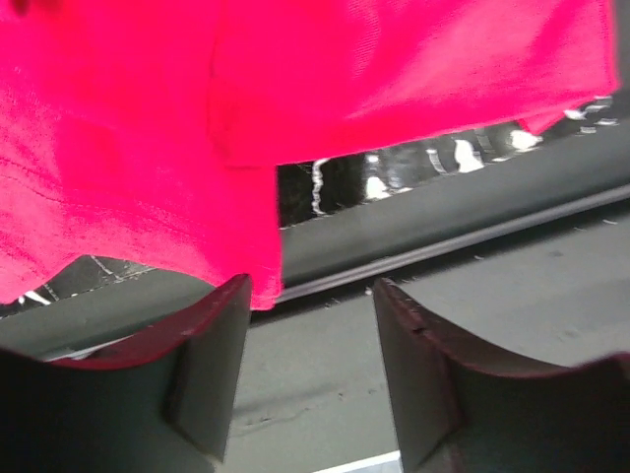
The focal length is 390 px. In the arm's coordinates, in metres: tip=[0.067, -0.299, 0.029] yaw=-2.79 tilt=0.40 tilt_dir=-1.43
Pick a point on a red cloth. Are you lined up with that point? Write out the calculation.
Red cloth: pixel (226, 110)
Where the gripper would land: (307, 261)
Gap right in the picture: about -0.027 m
Gap up in the picture: about 0.064 m
Picture right, in the arm's axes = (cos(yaw), sin(yaw)) = (cos(-2.79), sin(-2.79)) = (-0.939, -0.344)
Picture up, in the arm's axes = (-sin(yaw), cos(yaw)) = (0.344, -0.939)
Move = gap right * picture right + gap up * picture up = -0.027 * (-0.939, -0.344) + 0.064 * (0.344, -0.939) = (0.047, -0.051) m
Goal = tip + move = (0.067, -0.299) + (0.047, -0.051) = (0.114, -0.350) m
Distance to move = sqrt(0.047^2 + (-0.051)^2) = 0.069 m
Lined up (within 0.02 m)? 0.069 >= 0.02, so no
